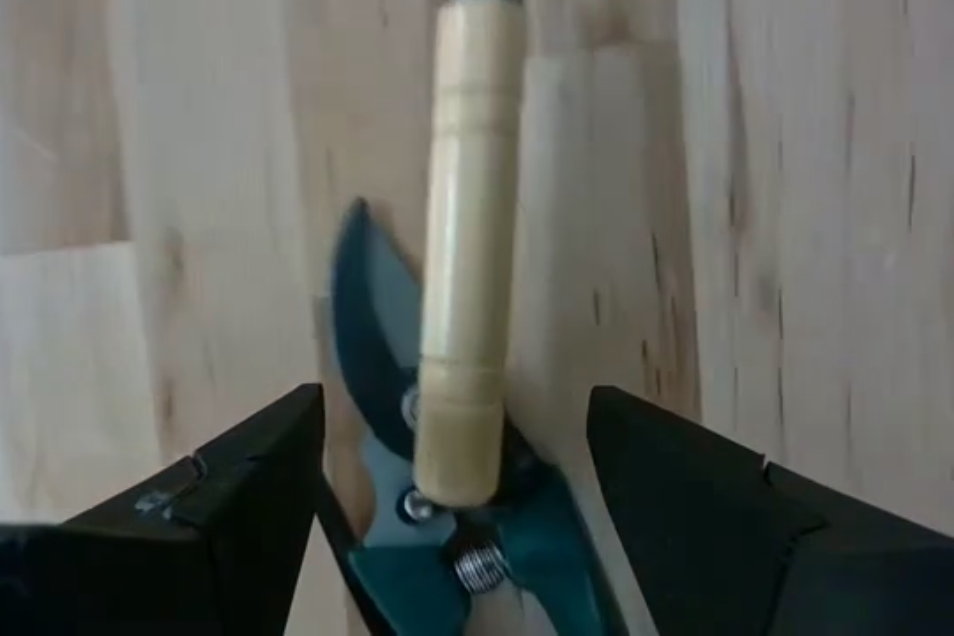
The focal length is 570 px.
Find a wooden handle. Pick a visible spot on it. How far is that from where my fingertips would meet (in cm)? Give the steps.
Where the fingertips would meet: at (458, 422), depth ~ 11.0 cm
Wooden handle: at (470, 204), depth ~ 10.1 cm
Forward = object depth - fingertip depth = 10.1 - 11.0 = -0.9 cm
Right of the fingertips ~ 0.1 cm
Down from the fingertips ~ -4.0 cm
Total distance = sqrt(forward**2 + right**2 + down**2) = sqrt((-0.9)**2 + 0.1**2 + (-4.0)**2) = 4.1 cm
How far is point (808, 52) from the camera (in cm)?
12.3
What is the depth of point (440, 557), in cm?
12.7
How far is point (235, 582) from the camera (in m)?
0.065
